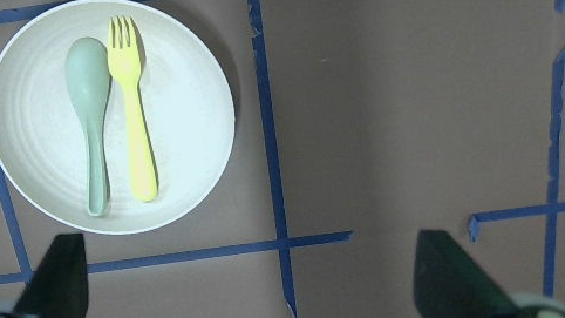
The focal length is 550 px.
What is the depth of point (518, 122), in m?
0.462
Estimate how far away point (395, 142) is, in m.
0.469
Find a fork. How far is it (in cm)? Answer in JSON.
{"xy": [123, 58], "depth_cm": 43.1}
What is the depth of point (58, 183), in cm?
47.5
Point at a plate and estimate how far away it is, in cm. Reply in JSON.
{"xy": [189, 108], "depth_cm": 46.2}
